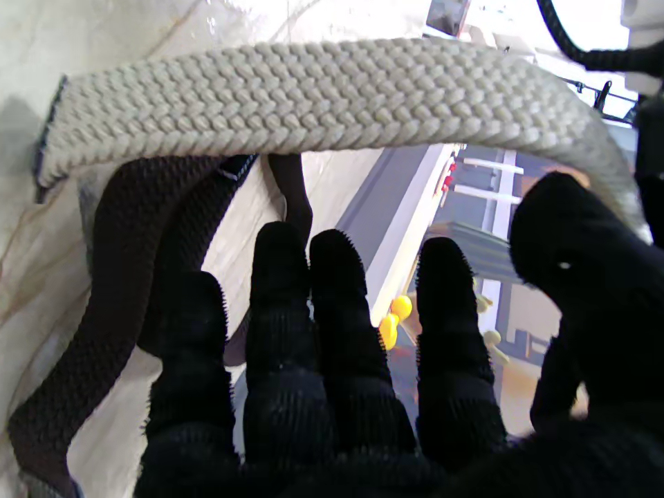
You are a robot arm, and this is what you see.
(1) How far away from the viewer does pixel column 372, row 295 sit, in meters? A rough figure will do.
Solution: It's roughly 0.56 meters from the lens.
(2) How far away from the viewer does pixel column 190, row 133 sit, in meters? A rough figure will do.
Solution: It's roughly 0.09 meters from the lens.
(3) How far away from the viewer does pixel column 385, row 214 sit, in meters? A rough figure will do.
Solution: It's roughly 0.71 meters from the lens.
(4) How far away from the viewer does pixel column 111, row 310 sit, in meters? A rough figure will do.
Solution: It's roughly 0.19 meters from the lens.
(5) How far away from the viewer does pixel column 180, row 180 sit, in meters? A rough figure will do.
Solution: It's roughly 0.18 meters from the lens.
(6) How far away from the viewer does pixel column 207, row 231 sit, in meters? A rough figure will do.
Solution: It's roughly 0.20 meters from the lens.
